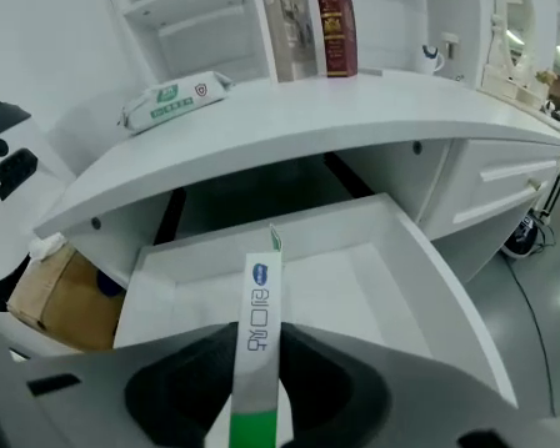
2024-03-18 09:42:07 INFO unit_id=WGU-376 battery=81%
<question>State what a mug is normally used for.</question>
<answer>Drinking hot beverages.</answer>
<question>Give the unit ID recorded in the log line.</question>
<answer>The unit ID is WGU-376.</answer>
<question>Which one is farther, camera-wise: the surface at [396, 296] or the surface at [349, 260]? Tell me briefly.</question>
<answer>The surface at [349, 260].</answer>
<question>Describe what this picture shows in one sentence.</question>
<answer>A gripper holds a slim white box with a green end over an open, empty white drawer beneath a white desk that has a packet, some books and a mug on it.</answer>
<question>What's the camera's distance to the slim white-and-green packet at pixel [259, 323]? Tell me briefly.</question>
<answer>Roughly 3.9 inches.</answer>
